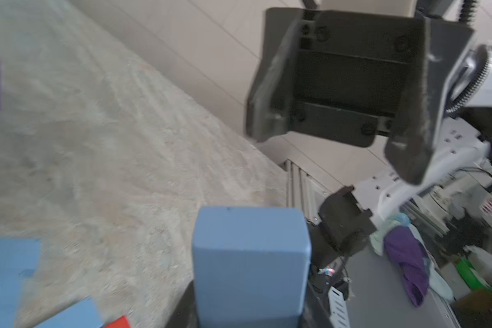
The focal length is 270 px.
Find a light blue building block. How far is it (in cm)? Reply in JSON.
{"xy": [250, 244], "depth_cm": 6.8}
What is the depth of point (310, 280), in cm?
45.0
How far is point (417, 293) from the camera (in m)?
0.638
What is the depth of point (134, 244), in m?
0.327
